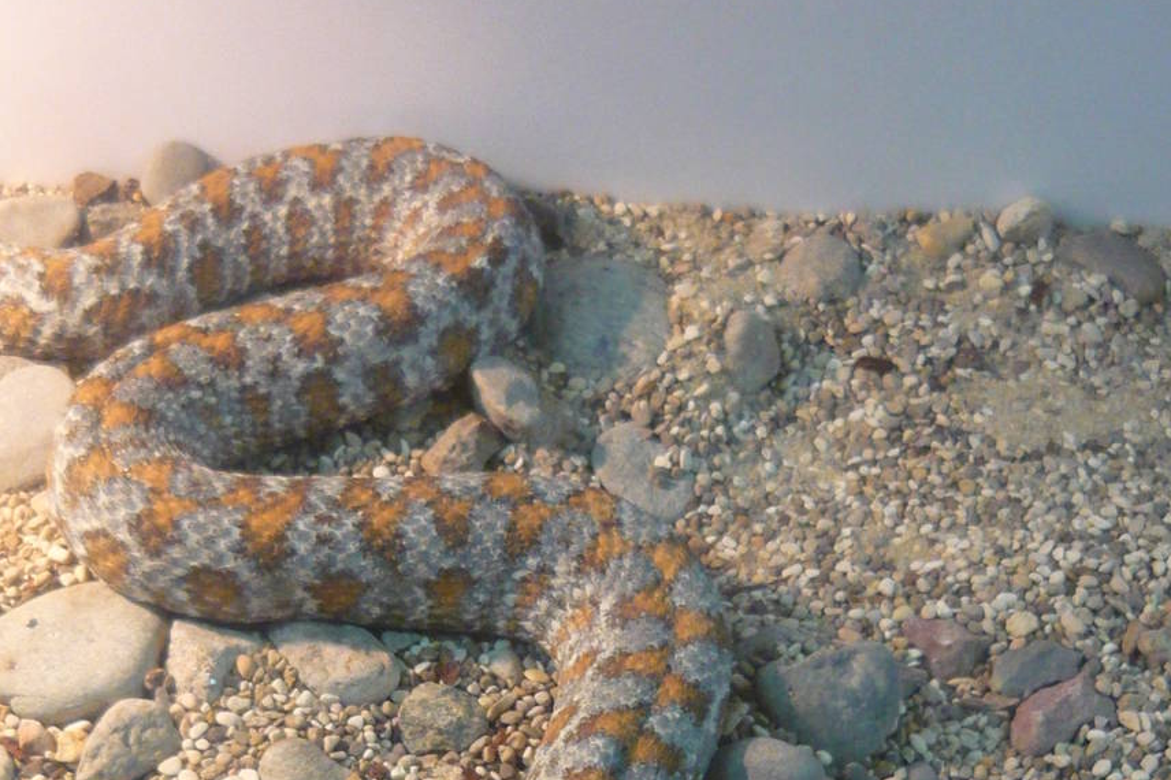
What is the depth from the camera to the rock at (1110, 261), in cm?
66.8
